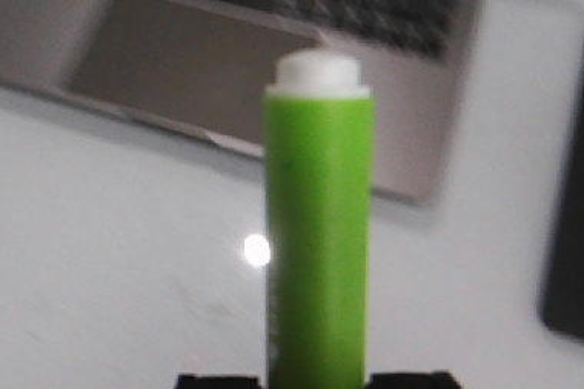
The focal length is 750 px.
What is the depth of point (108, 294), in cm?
38.5
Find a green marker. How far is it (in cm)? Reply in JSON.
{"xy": [318, 108], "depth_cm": 9.2}
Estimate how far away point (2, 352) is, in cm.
37.1
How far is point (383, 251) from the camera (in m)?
0.396
